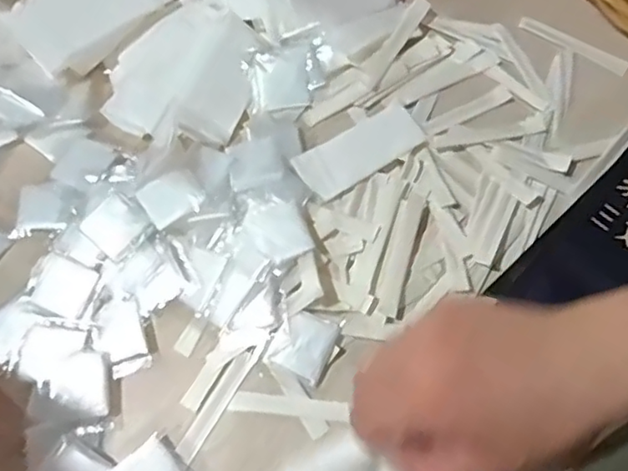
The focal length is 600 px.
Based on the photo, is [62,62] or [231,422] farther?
[62,62]

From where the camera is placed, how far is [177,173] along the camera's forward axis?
44.2cm

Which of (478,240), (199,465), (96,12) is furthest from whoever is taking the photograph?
(96,12)

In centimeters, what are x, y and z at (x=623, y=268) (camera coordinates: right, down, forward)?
(20.5, 2.2, 40.1)

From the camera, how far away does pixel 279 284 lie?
0.412 meters

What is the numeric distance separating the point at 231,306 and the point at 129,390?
87 millimetres

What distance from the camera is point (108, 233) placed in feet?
1.416

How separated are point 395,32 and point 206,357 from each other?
11.45 inches

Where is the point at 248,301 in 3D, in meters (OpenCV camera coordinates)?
(-0.045, 0.045, 0.413)

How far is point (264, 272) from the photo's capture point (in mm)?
413

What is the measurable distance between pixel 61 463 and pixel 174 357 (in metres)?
0.094

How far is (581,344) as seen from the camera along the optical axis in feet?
0.940

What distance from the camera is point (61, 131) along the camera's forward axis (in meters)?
0.481

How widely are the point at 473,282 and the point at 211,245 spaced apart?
184 mm

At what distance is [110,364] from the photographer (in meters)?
0.409

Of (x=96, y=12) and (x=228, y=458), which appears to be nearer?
(x=228, y=458)

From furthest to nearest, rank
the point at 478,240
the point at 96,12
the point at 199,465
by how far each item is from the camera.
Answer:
the point at 96,12
the point at 478,240
the point at 199,465

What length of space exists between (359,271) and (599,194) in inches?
6.80

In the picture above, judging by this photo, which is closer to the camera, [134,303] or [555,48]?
[134,303]

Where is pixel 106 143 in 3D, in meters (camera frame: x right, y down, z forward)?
(-0.161, -0.072, 0.471)

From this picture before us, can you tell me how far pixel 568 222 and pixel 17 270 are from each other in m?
0.389

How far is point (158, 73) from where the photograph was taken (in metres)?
0.480

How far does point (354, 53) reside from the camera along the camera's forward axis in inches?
18.87
